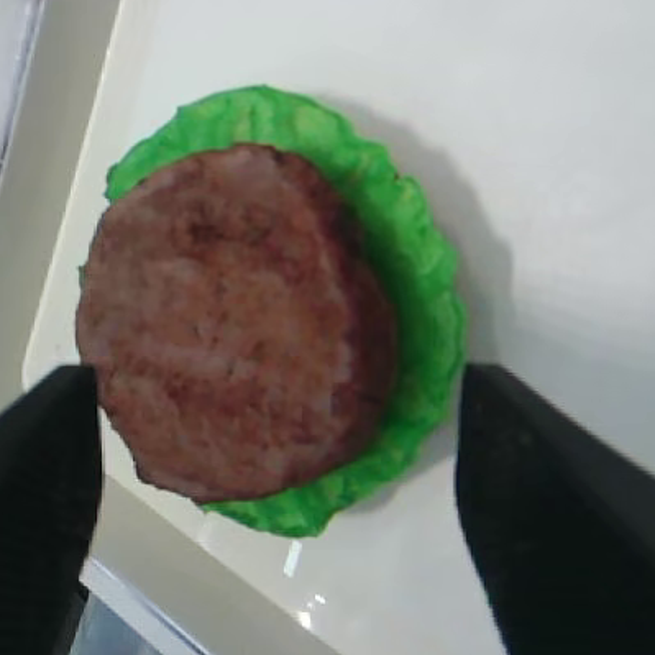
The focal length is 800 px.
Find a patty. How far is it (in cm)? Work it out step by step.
Location: (237, 319)
Opposite edges: (170, 166), (297, 485)
Size in the image = √((297 - 170)² + (485 - 166)²) = 343 px
True size ≈ 8.1 cm
Depth = focal length · true size / size in the image = 800 · 8.1 / 343 = 18.9 cm
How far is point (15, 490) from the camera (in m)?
0.087
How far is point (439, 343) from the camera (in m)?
0.189
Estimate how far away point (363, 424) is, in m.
0.175
